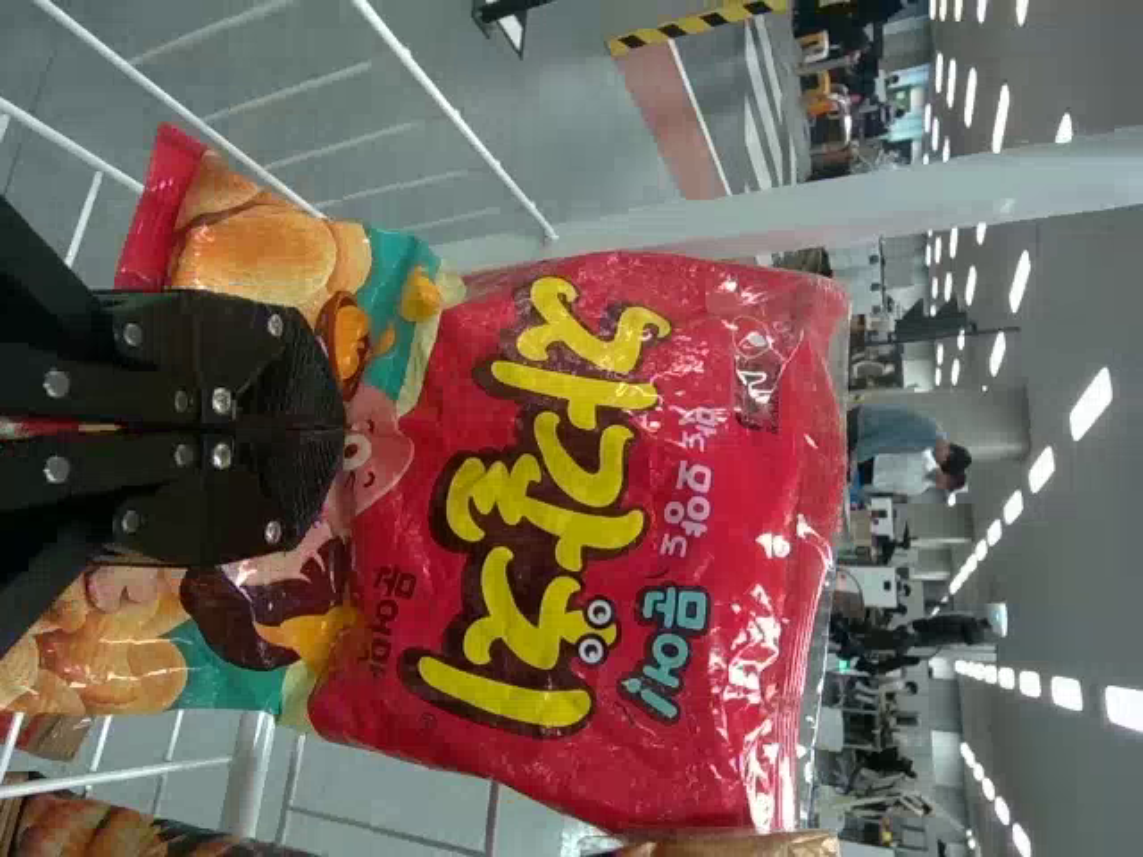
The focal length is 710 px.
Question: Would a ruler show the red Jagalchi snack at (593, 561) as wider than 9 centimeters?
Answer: Yes.

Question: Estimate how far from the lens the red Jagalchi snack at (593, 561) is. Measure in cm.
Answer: About 17.6 centimeters from the camera.

